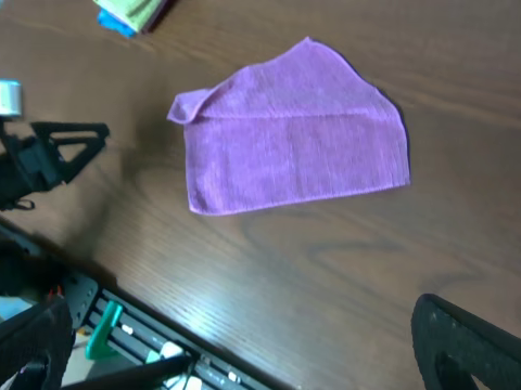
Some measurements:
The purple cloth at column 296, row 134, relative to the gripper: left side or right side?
The side of the gripper that the purple cloth at column 296, row 134 is on is the right.

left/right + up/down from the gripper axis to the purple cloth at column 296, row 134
The in-plane displacement from the gripper axis to the purple cloth at column 296, row 134 amounts to 8.0cm right and 5.8cm down.

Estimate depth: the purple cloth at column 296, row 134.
By my estimate, the purple cloth at column 296, row 134 is 48.9cm from the camera.

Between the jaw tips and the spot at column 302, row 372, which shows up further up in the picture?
In the picture, the jaw tips appear further up.

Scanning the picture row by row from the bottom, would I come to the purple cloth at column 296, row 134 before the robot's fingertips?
No.

